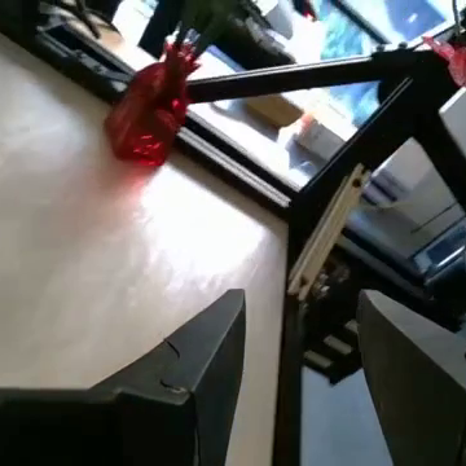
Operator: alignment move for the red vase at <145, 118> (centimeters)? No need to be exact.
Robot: left: 10 centimetres, then up: 3 centimetres
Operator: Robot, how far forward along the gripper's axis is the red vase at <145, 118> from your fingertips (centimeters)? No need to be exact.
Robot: 29 centimetres
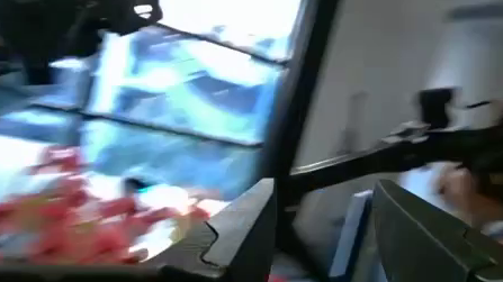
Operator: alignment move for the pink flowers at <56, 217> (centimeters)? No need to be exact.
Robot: left: 21 centimetres, then down: 11 centimetres
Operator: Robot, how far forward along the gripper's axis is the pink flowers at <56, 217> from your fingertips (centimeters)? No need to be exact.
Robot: 16 centimetres
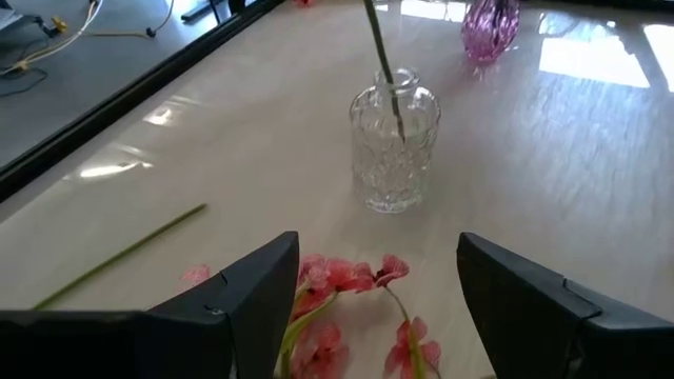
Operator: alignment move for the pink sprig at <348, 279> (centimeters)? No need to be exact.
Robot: left: 1 centimetre, then down: 7 centimetres
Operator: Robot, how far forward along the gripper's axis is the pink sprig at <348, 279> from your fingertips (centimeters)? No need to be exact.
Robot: 9 centimetres
